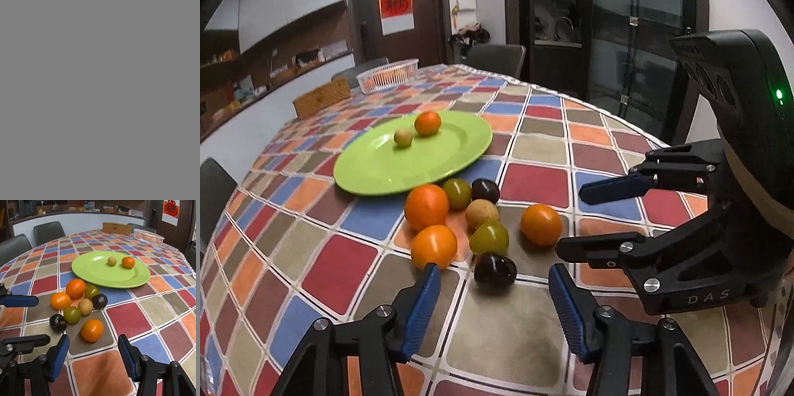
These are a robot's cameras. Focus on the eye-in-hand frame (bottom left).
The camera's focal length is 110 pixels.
Prompt: i need the depth for the wooden box at (117, 228)
[A] 154 centimetres
[B] 76 centimetres
Response: [B]

Prompt: How far should the jaws open to grab the lone orange at (91, 330)?
[A] 3 centimetres
[B] 1 centimetre
Response: [A]

Prompt: the lone orange at (91, 330) vs the white basket at (149, 235), which is further away
[A] the white basket
[B] the lone orange
Response: [A]

